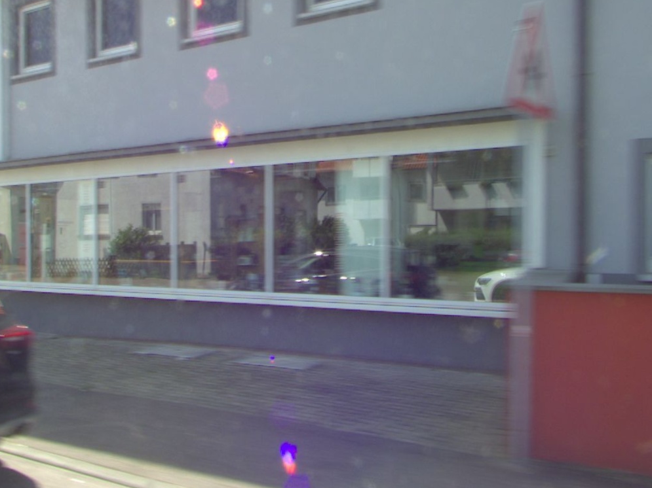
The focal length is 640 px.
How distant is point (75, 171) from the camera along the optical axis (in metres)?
10.2

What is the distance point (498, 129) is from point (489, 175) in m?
3.19

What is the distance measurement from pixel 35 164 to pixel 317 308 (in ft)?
17.9

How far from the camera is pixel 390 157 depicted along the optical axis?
309 inches

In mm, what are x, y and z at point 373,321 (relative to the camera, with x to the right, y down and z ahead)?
(571, 927, 8111)

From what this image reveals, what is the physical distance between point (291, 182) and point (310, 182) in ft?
1.01

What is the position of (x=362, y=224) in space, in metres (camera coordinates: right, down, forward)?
(0.43, -0.23, 8.21)

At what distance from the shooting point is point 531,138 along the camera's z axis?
7.21 meters

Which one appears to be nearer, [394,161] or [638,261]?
[638,261]

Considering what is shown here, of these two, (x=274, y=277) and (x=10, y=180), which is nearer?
(x=274, y=277)

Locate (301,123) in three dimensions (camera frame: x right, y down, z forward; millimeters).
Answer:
(-343, -1518, 8520)

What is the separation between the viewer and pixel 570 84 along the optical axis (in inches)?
282

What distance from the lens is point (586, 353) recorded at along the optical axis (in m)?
4.54

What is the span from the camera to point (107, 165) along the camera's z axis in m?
9.87

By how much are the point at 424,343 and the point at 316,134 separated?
2736mm

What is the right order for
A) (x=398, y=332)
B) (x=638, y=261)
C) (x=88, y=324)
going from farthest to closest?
(x=88, y=324), (x=398, y=332), (x=638, y=261)

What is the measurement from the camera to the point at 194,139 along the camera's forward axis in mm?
8647

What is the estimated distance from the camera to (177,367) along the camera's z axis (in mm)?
7733

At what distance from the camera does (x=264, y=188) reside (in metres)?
10.2

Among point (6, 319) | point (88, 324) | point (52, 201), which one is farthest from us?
point (52, 201)

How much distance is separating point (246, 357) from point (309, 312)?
1.01 meters

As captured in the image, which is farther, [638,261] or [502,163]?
[502,163]

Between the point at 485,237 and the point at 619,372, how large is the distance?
6.04 metres
